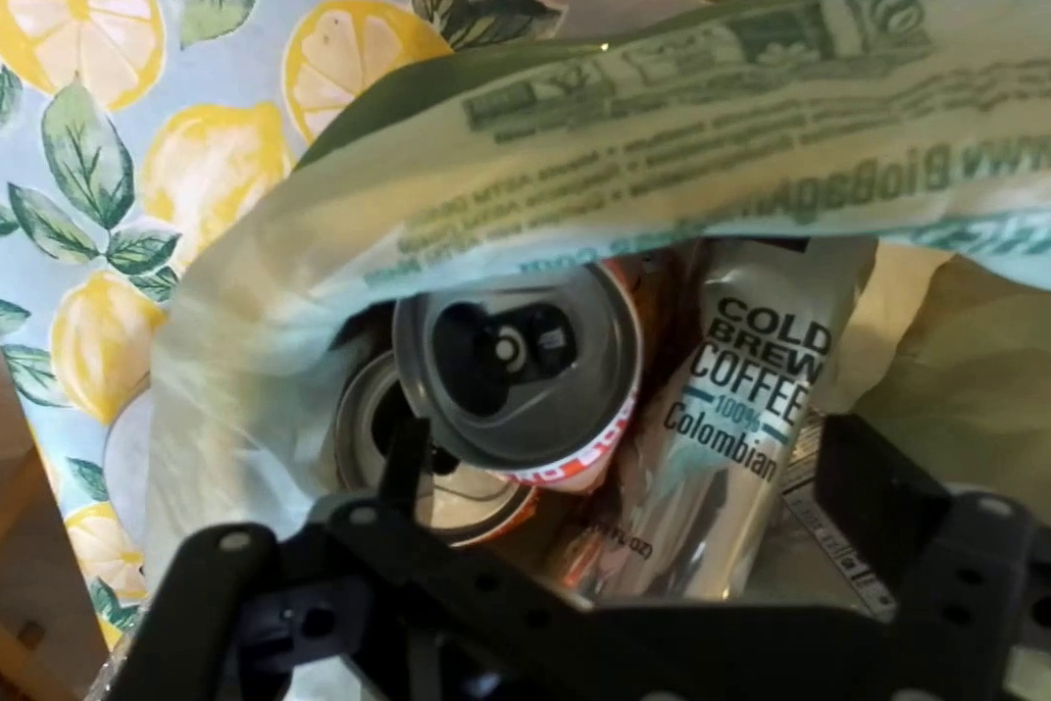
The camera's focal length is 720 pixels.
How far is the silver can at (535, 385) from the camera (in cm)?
15.5
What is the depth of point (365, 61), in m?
0.290
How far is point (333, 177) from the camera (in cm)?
11.2
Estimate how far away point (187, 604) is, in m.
0.094
